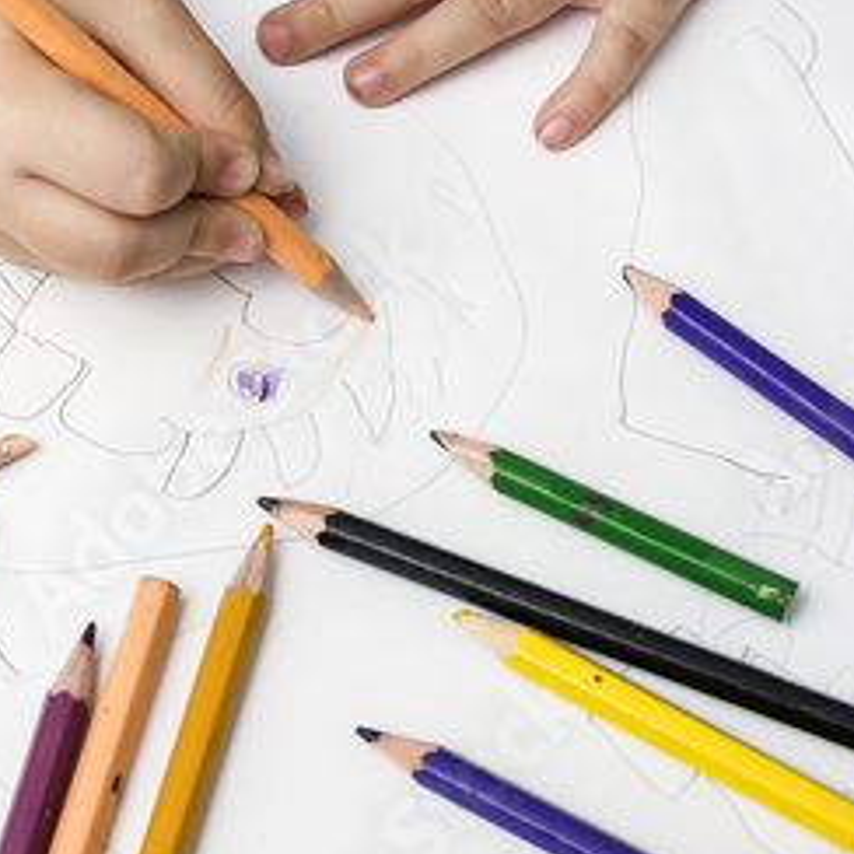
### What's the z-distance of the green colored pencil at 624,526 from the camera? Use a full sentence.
The green colored pencil at 624,526 sits 44.3cm from the camera.

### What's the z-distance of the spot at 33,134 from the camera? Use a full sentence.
The spot at 33,134 sits 44.9cm from the camera.

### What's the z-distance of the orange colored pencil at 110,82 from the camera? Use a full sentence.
The orange colored pencil at 110,82 sits 45.0cm from the camera.

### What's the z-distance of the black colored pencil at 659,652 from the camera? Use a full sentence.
The black colored pencil at 659,652 sits 43.1cm from the camera.

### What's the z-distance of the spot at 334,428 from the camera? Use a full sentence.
The spot at 334,428 sits 46.1cm from the camera.

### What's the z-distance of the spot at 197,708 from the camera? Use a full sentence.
The spot at 197,708 sits 43.0cm from the camera.

